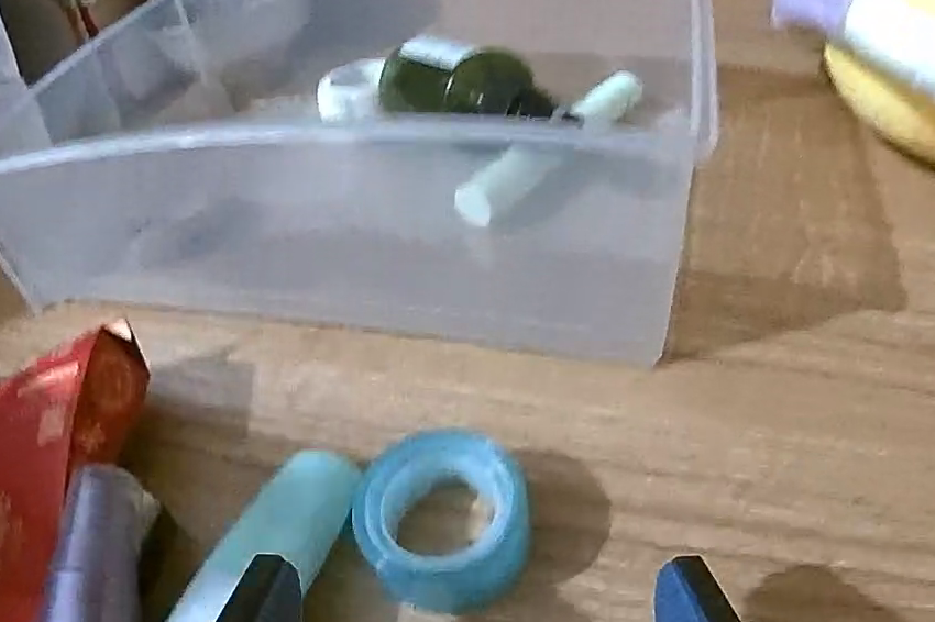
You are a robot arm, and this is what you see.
> Which side of the blue tape roll, right or left in the camera view, faces away from the red packet at 67,413?
Right
> Which piece, left or right, would the blue tape roll land in if the picture were sliced top to bottom at a point between the red packet at 67,413 and the blue tape roll?
Right
